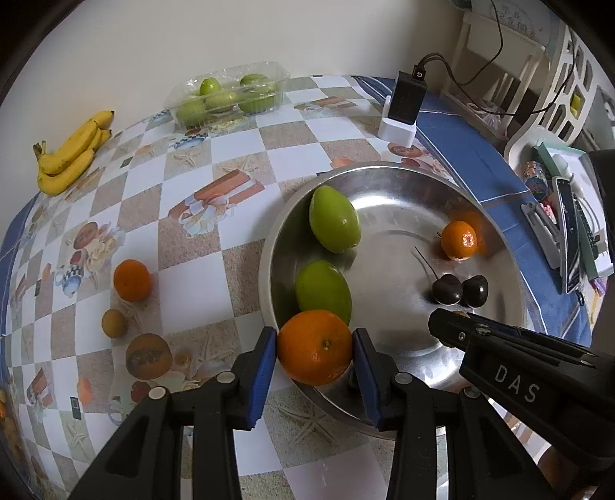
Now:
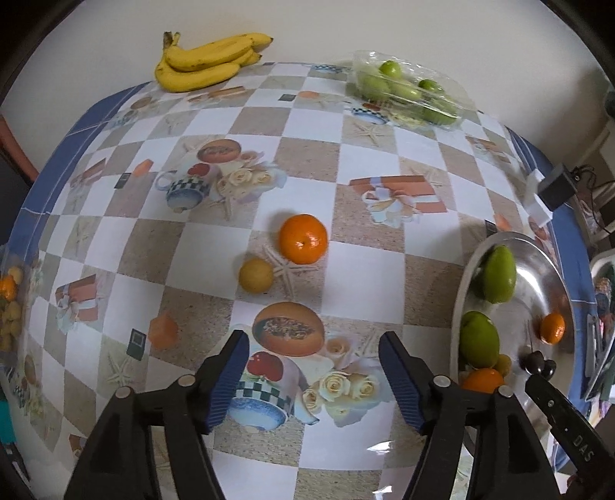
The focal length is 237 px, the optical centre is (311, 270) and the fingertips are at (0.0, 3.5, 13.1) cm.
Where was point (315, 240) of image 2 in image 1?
[133, 278]
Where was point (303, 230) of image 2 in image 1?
[121, 274]
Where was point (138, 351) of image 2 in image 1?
[78, 412]
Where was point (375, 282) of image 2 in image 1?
[199, 289]
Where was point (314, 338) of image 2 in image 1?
[165, 357]
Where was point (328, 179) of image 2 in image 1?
[152, 220]
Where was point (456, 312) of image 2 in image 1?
[261, 283]
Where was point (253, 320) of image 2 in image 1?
[125, 358]
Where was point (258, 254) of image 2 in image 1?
[115, 307]
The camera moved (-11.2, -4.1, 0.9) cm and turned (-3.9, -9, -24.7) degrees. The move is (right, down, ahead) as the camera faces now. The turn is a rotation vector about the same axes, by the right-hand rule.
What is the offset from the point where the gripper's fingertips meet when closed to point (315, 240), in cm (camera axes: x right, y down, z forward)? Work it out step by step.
Match in image 1: (133, 278)
Lens distortion: too large to triangulate
Estimated depth ≈ 16.2 cm
Right of the camera = (x − centre x) × depth ÷ focal length = (315 − 311) × 16.2 ÷ 237 = 0.3 cm
Down from the camera = (y − centre y) × depth ÷ focal length = (240 − 270) × 16.2 ÷ 237 = -2.1 cm
Offset = (right, down, depth) − fingertips = (0.3, -2.1, 16.2) − (0.0, 3.5, 13.1) = (0.3, -5.6, 3.1) cm
Between the fingers? no
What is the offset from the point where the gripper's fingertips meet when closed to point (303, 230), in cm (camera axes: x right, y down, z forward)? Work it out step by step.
Match in image 1: (121, 274)
Lens distortion: too large to triangulate
Estimated depth ≈ 16.3 cm
Right of the camera = (x − centre x) × depth ÷ focal length = (303 − 311) × 16.3 ÷ 237 = -0.6 cm
Down from the camera = (y − centre y) × depth ÷ focal length = (230 − 270) × 16.3 ÷ 237 = -2.8 cm
Offset = (right, down, depth) − fingertips = (-0.6, -2.8, 16.3) − (0.0, 3.5, 13.1) = (-0.6, -6.3, 3.2) cm
Between the fingers? no
